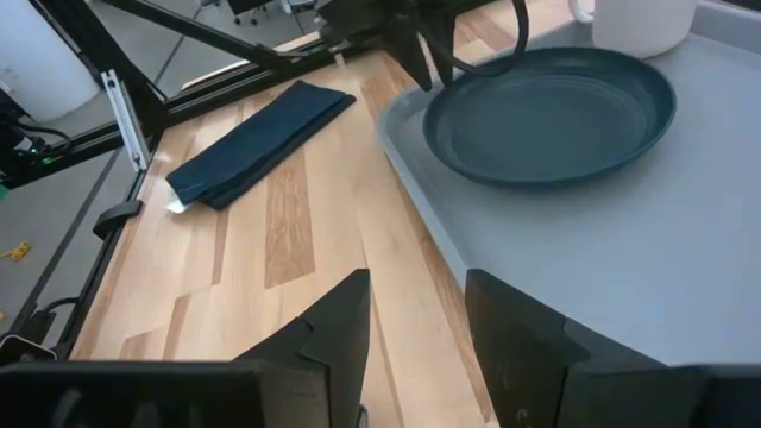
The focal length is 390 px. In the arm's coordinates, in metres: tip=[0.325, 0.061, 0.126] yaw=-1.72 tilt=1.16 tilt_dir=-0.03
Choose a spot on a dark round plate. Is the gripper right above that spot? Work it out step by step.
Dark round plate: pixel (548, 124)
Where the gripper would land: below the image
Gap right in the image ≈ 0.108 m
Gap up in the image ≈ 0.245 m
Image right, in the arm's axes = (cos(yaw), sin(yaw)) = (cos(-1.72), sin(-1.72)) = (-0.149, -0.989)
Image up, in the arm's axes = (-sin(yaw), cos(yaw)) = (0.989, -0.149)
Move = gap right · image right + gap up · image up = 0.108 · (-0.149, -0.989) + 0.245 · (0.989, -0.149) = (0.226, -0.143) m
Goal = tip + move = (0.325, 0.061) + (0.226, -0.143) = (0.551, -0.082) m
Distance to move = √(0.226² + (-0.143)²) = 0.267 m
Lined up (within 0.02 m)? 0.267 ≥ 0.02, so no
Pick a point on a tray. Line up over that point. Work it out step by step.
Tray: pixel (630, 247)
Where the gripper would land: below the image
Gap right in the image ≈ 0.119 m
Gap up in the image ≈ 0.102 m
Image right, in the arm's axes = (cos(yaw), sin(yaw)) = (cos(-1.72), sin(-1.72)) = (-0.149, -0.989)
Image up, in the arm's axes = (-sin(yaw), cos(yaw)) = (0.989, -0.149)
Move = gap right · image right + gap up · image up = 0.119 · (-0.149, -0.989) + 0.102 · (0.989, -0.149) = (0.083, -0.133) m
Goal = tip + move = (0.325, 0.061) + (0.083, -0.133) = (0.408, -0.072) m
Distance to move = √(0.083² + (-0.133)²) = 0.157 m
Lined up to begin with (within 0.02 m)? 0.157 ≥ 0.02, so no
